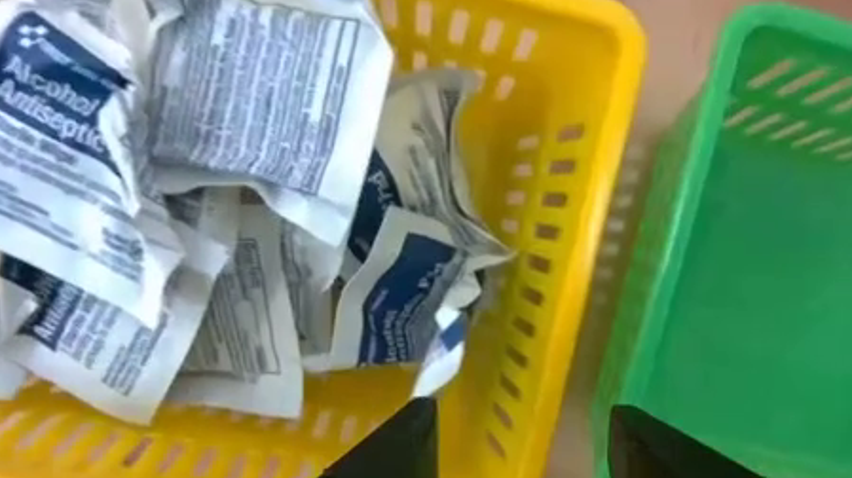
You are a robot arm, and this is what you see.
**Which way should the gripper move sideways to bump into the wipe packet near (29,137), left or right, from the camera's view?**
left

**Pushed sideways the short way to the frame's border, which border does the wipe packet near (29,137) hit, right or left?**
left

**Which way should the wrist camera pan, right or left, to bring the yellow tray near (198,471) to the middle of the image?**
left

